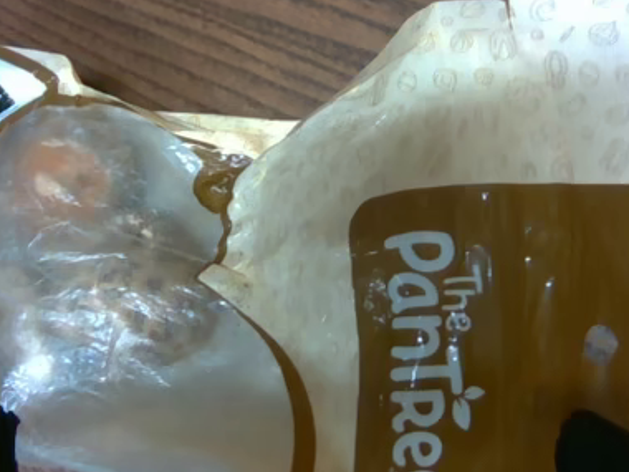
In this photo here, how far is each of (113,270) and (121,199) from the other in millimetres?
18

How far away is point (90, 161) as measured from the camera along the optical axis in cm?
13.8

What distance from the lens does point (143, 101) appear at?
0.18m

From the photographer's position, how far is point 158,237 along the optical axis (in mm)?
134

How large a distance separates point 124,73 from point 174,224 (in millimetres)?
75

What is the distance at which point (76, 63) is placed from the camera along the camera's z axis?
185 millimetres

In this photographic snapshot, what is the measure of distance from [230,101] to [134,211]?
0.176ft

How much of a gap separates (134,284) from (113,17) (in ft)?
0.34

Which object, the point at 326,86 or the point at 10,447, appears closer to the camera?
the point at 10,447

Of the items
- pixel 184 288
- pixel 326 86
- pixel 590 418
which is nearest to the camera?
pixel 590 418

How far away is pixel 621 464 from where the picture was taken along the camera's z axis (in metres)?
0.08

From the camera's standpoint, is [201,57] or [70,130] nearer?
[70,130]

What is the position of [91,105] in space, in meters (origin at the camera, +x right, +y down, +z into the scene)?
(-0.059, -0.035, 0.141)

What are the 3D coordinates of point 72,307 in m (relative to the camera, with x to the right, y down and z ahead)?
(-0.060, 0.018, 0.132)

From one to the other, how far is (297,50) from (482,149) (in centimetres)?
7.9

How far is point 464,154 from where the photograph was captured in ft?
0.36

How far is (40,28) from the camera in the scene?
0.19 m

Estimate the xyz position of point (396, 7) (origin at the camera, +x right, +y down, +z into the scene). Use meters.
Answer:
(0.024, -0.067, 0.158)

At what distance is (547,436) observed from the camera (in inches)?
4.05

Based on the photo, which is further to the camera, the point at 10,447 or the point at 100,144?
the point at 100,144

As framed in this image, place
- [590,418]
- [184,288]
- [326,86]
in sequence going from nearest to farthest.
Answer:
[590,418]
[184,288]
[326,86]

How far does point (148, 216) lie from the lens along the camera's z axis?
135 millimetres
